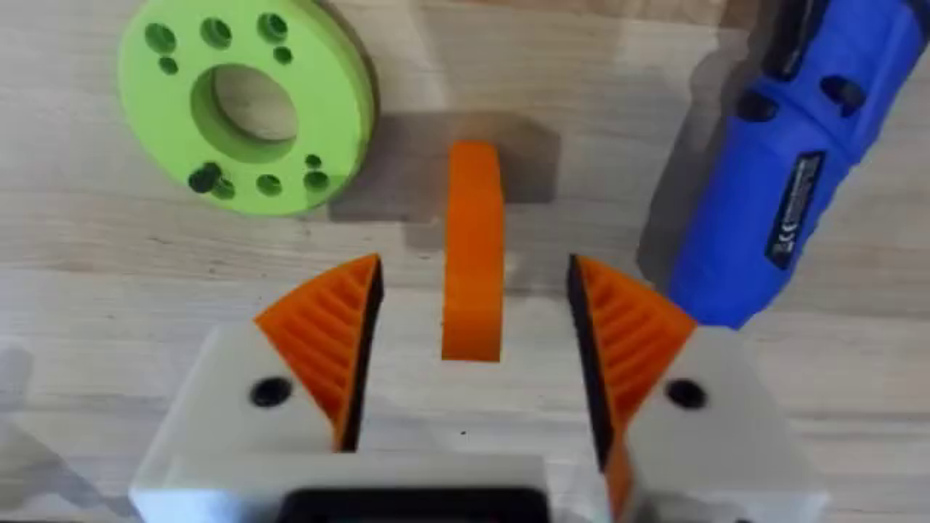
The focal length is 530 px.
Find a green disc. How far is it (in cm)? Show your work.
Location: (259, 176)
Endpoints: (125, 107), (372, 107)
Size in pixels = 372 − 125 = 247 px
True size ≈ 8.8 cm
Depth = focal length × true size / size in pixels = 530 × 8.8 / 247 = 18.9 cm
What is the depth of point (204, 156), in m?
0.202
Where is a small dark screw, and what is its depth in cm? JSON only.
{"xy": [686, 392], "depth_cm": 11.1}
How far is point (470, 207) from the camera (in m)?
0.182
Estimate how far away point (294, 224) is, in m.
0.244
